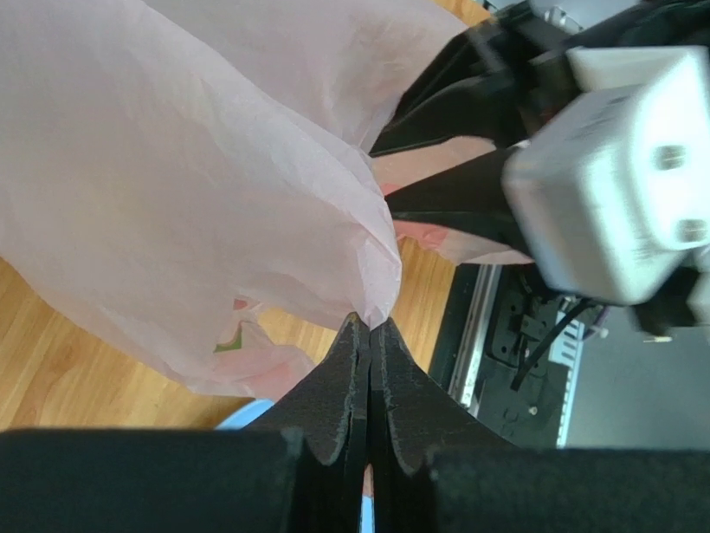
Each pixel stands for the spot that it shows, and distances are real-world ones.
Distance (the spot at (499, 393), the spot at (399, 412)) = 44.9 cm.
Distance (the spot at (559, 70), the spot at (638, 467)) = 17.2 cm.
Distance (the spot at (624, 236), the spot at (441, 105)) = 10.3 cm.
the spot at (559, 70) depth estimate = 17.8 cm.
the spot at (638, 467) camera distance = 3.2 cm.
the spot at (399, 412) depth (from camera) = 8.2 cm.
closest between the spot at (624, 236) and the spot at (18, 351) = The spot at (624, 236).
